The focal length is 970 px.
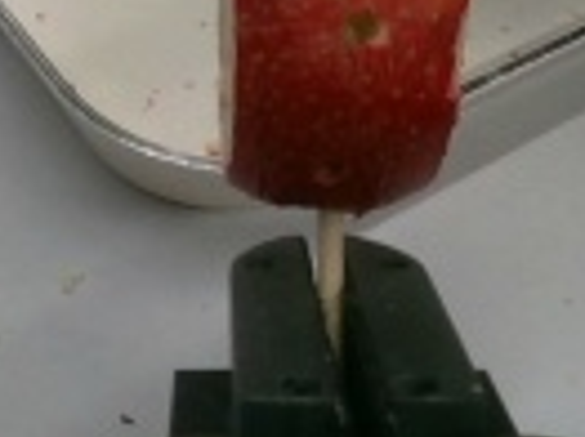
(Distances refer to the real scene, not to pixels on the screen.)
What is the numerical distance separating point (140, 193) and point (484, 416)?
89mm

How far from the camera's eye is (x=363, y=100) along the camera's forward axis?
72 millimetres

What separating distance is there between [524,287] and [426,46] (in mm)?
92

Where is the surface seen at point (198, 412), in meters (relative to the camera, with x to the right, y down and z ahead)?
(-0.008, 0.017, 0.083)

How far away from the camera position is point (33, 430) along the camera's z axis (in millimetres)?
124

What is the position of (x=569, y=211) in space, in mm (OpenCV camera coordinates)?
(47, -1, 169)

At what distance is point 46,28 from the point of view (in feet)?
0.54

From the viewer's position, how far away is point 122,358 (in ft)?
0.44

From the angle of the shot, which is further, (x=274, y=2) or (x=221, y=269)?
(x=221, y=269)

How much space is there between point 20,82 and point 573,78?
0.10 m

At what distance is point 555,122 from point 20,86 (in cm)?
9.6

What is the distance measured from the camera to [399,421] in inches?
2.80

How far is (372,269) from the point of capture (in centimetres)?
9.0

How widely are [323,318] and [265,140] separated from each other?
0.02 meters

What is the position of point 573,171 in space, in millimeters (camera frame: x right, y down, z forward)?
(49, -8, 175)

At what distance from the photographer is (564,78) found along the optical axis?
18.9cm

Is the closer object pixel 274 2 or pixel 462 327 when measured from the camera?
pixel 274 2

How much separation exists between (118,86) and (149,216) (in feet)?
0.08

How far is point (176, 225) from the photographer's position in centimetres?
14.9

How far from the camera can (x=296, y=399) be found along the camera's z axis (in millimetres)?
75
